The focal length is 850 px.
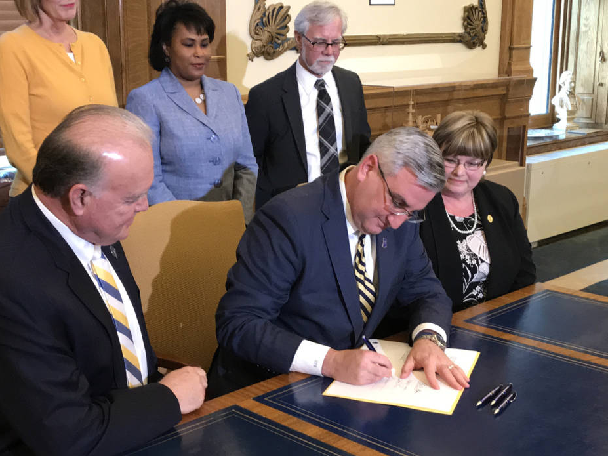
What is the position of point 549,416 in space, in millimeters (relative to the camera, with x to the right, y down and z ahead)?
(493, 380, 1740)

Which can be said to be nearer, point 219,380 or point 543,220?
point 219,380

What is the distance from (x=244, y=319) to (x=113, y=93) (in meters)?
1.24

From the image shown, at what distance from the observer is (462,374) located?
6.22ft

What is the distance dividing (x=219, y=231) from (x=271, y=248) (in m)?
0.53

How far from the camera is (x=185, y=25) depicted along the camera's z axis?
3.09 metres

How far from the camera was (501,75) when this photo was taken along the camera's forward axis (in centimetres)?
638

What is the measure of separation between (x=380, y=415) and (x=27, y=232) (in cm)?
79

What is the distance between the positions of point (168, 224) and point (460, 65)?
3948 millimetres

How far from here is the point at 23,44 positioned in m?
2.71

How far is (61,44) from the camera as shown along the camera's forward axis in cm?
279

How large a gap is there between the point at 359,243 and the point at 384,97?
3069 millimetres

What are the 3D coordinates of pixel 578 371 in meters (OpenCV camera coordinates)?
(0.63, 0.33, 2.00)

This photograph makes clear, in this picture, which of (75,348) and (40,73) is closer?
(75,348)

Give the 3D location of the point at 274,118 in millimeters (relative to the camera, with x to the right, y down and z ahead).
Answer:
(-124, -455, 3563)

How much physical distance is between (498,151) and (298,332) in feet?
14.6

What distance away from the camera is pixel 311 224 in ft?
7.23

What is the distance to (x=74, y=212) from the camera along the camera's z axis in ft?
5.32

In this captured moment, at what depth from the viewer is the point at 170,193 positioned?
3089 mm

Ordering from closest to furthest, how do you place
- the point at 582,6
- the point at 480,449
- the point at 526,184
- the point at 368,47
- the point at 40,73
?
the point at 480,449 < the point at 40,73 < the point at 368,47 < the point at 526,184 < the point at 582,6

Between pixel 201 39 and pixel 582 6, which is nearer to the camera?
pixel 201 39

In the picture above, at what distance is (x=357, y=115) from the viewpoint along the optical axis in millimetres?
3728

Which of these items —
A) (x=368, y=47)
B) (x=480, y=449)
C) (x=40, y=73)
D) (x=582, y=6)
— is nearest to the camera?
(x=480, y=449)
